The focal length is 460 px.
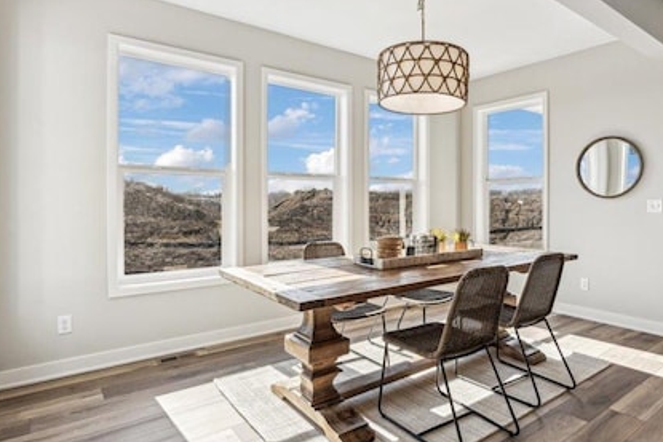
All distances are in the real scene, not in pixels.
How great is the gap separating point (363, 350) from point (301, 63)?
2.62 meters

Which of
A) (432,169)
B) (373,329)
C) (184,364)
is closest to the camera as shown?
(184,364)

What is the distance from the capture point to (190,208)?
12.4ft

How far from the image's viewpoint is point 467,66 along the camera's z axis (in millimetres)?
2849

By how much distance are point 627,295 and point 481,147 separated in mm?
2255

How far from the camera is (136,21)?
340 cm

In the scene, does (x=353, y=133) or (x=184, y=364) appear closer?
(x=184, y=364)

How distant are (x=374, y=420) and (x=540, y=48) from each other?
3.75 meters

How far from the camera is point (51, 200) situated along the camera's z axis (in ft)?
10.4

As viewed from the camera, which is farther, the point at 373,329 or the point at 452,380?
the point at 373,329

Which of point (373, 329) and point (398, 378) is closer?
point (398, 378)

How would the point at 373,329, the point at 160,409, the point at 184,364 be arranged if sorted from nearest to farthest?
the point at 160,409
the point at 184,364
the point at 373,329

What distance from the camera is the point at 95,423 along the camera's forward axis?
2.59 m

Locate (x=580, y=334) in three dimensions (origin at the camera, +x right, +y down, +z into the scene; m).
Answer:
(2.18, 0.98, 3.90)

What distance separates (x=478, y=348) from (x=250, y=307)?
218 cm

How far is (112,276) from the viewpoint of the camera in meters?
3.37

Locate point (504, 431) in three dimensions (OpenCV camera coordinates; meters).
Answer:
(0.89, 1.08, 2.35)

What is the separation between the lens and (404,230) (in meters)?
5.31

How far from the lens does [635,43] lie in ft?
10.3

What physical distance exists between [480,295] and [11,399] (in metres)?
2.74

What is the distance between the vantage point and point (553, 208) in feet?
15.3

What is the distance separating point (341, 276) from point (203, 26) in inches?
94.1

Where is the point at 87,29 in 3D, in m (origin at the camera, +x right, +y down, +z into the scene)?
(-1.66, -1.32, 3.21)
